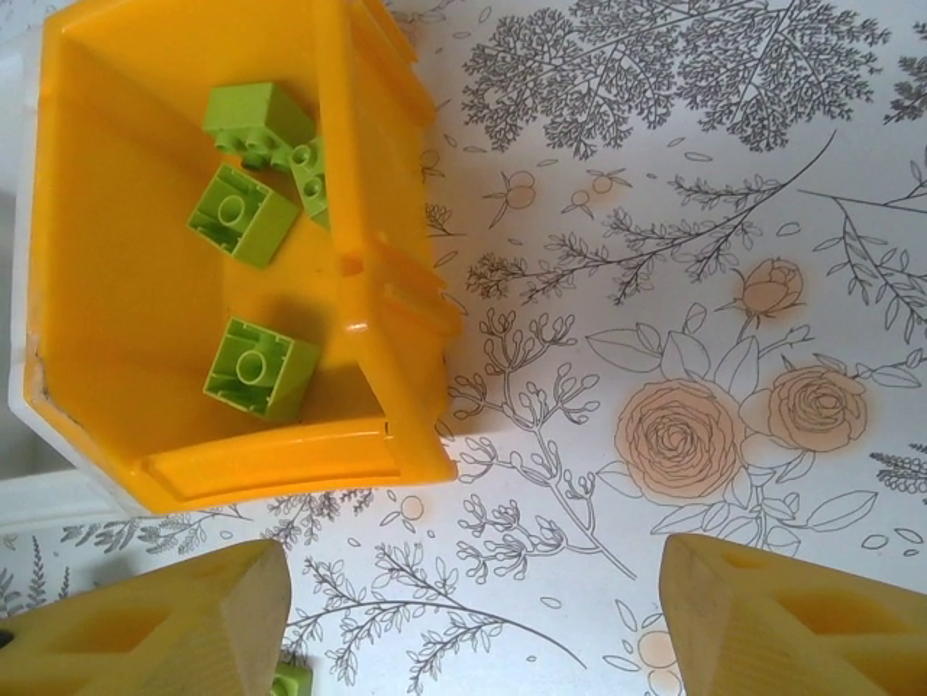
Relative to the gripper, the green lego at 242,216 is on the left.
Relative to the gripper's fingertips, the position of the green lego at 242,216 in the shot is higher.
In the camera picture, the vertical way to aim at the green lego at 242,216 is up.
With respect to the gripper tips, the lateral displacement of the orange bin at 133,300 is 12.0 cm left.
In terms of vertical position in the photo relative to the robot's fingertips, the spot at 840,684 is further down.
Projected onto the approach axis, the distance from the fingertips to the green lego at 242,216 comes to 15.8 cm.
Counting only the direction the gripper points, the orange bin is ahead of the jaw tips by 12.0 cm.
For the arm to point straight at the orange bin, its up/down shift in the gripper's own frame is 0.2 cm up.
